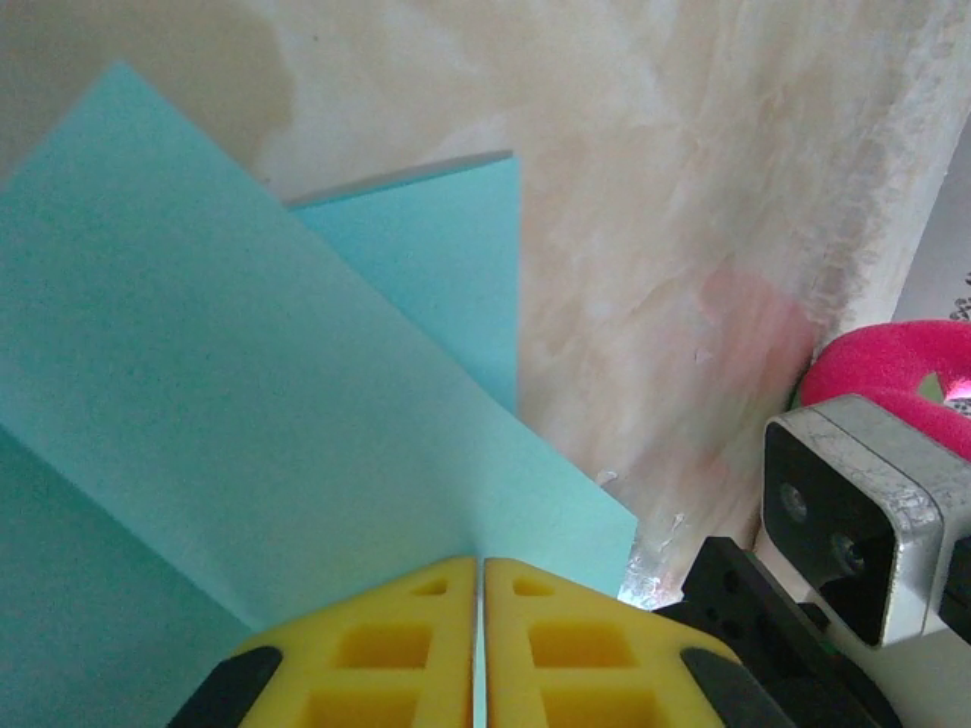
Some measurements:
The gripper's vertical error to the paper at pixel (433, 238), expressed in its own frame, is 53mm up.
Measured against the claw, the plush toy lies right.
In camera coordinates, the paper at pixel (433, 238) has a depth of 80mm.
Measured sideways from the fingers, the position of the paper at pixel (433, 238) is 7mm to the left.
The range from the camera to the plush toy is 271mm.
